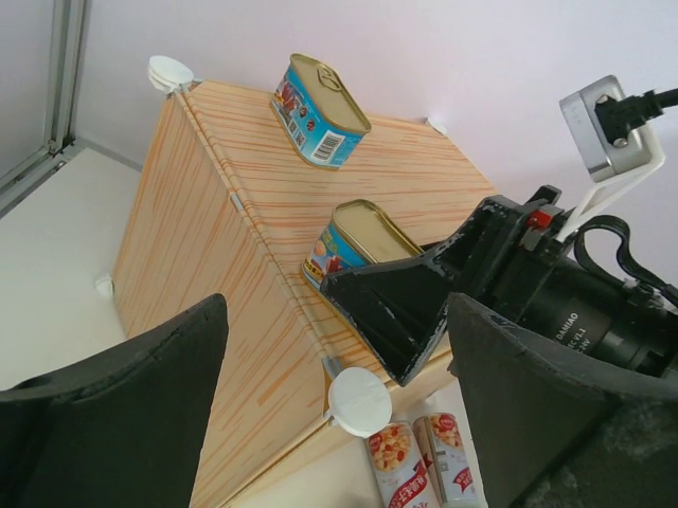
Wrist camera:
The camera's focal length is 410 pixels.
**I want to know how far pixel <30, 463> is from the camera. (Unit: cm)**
5.8 cm

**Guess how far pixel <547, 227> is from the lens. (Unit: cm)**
18.1 cm

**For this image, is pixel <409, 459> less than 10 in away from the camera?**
no

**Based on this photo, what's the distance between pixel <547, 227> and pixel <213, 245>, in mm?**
232 mm

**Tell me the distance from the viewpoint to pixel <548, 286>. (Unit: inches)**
7.5 in

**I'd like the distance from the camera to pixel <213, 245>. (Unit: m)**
0.315 m

